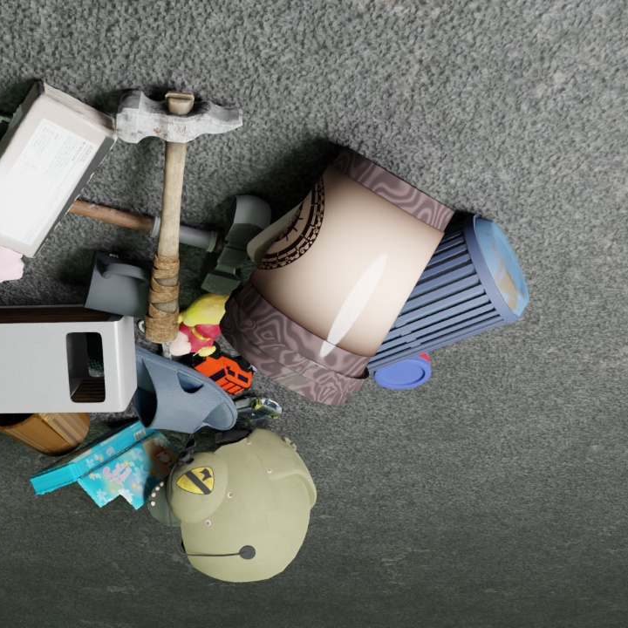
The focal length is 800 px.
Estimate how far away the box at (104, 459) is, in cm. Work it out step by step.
Edge pixels: (38, 495), (159, 431)
Physical size parallel to the image plane ≈ 21.3 cm
Size in the image = √((159 − 38)² + (495 − 431)²) = 137 px
Depth = focal length × physical size / size in the image = 800 × 21.3 / 137 = 124.4 cm
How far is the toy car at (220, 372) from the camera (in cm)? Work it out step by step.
Edge pixels: (191, 353), (245, 390)
Physical size parallel to the image plane ≈ 9.6 cm
Size in the image = √((245 − 191)² + (390 − 353)²) = 65 px
Depth = focal length × physical size / size in the image = 800 × 9.6 / 65 = 118.2 cm
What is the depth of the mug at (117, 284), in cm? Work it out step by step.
Edge pixels: (90, 279), (148, 290)
Physical size parallel to the image plane ≈ 7.2 cm
Size in the image = √((148 − 90)² + (290 − 279)²) = 59 px
Depth = focal length × physical size / size in the image = 800 × 7.2 / 59 = 97.6 cm
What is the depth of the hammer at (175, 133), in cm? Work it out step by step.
Edge pixels: (221, 105), (148, 340)
Physical size parallel to the image plane ≈ 26.7 cm
Size in the image = √((221 − 148)² + (340 − 105)²) = 246 px
Depth = focal length × physical size / size in the image = 800 × 26.7 / 246 = 86.8 cm
